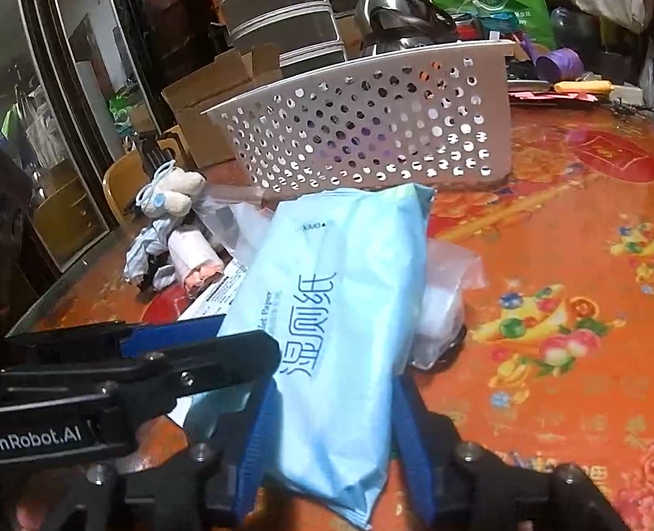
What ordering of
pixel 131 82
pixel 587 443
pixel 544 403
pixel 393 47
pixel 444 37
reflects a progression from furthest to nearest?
1. pixel 131 82
2. pixel 393 47
3. pixel 444 37
4. pixel 544 403
5. pixel 587 443

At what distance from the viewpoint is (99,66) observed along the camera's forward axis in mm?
1884

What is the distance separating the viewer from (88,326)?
5.73 inches

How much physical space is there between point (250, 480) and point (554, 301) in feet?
0.554

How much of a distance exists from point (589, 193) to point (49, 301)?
0.690 m

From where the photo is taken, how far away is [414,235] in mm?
143

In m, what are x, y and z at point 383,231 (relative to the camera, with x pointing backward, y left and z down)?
(-0.142, -0.023, -0.014)

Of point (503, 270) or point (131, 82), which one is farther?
point (131, 82)

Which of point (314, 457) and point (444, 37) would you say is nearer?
point (314, 457)

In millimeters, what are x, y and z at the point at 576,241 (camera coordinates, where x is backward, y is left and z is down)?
(-191, -167, -20)

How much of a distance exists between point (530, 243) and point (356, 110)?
168 mm

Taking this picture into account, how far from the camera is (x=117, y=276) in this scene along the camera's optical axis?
378 millimetres

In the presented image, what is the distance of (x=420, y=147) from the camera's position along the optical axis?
0.885 ft

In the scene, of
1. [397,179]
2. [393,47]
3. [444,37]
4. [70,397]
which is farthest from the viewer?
[393,47]

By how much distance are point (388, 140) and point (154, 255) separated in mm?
223

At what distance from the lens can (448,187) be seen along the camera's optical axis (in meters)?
0.295

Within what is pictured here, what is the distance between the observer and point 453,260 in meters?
0.150

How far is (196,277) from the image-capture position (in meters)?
0.248

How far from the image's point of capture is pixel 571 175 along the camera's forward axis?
0.858ft

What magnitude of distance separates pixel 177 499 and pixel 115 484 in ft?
0.062

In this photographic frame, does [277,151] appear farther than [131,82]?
No

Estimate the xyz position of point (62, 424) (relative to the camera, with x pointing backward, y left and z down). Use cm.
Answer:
(-5.9, 6.4, 3.6)

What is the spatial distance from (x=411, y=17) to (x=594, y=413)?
51.3 cm
